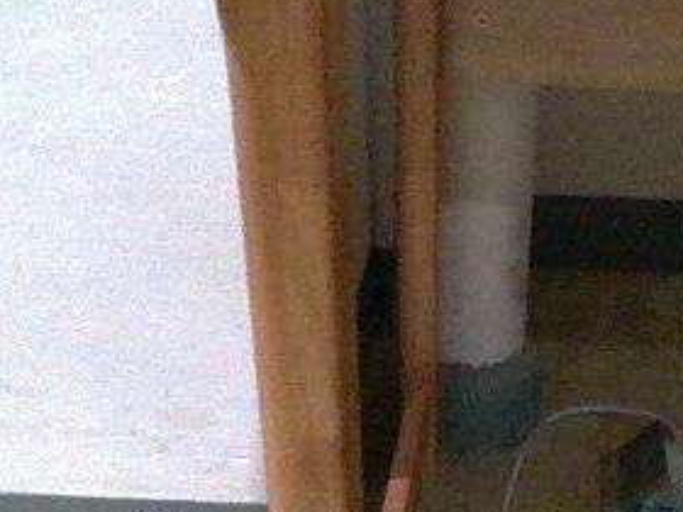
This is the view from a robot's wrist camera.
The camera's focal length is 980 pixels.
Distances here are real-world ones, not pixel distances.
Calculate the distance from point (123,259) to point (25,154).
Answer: ~9.3 centimeters
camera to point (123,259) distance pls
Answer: ~72.7 centimeters
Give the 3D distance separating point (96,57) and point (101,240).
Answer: ~13.1 centimeters
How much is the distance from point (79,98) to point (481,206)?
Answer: ~37.4 centimeters
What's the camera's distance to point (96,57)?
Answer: ~65.8 centimeters
